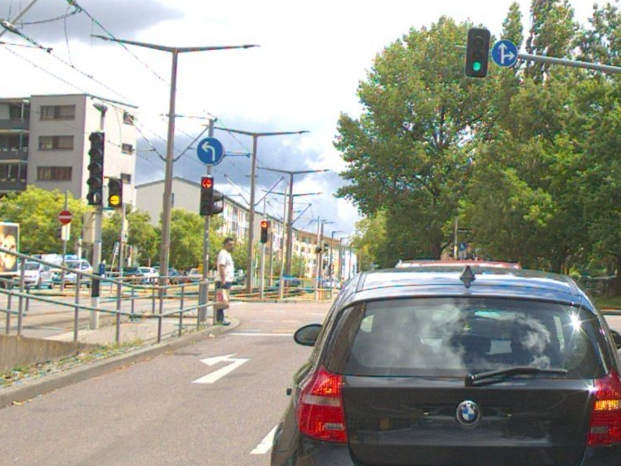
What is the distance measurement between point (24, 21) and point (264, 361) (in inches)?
439

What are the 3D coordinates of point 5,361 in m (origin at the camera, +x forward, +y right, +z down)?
(14.82, -3.27, 1.33)

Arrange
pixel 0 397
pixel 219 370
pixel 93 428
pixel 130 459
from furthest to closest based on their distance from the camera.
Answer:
pixel 219 370
pixel 0 397
pixel 93 428
pixel 130 459

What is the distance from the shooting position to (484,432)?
17.1 ft

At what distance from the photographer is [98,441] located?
35.8 ft

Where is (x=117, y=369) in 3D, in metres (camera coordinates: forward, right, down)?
(17.34, -2.43, 1.66)

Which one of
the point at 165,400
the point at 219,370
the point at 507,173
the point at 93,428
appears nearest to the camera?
the point at 93,428

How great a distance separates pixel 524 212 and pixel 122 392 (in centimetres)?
5124

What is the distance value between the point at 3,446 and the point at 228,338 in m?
14.3

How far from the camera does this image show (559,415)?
5234 millimetres

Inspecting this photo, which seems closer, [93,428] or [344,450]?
[344,450]

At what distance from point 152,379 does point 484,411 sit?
11.4 metres

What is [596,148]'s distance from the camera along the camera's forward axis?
57293 millimetres

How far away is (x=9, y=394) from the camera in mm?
13122

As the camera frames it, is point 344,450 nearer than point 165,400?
Yes

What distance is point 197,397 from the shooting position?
14027 mm

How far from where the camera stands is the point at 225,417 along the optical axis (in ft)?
41.2

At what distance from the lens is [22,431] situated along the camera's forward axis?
11.4 metres

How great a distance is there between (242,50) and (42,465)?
45.2 meters

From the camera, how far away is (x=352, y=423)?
17.5 ft

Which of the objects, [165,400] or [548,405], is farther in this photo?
[165,400]

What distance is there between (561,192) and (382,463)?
61.1 meters

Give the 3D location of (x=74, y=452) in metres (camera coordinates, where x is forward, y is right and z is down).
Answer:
(10.22, -1.75, 1.57)
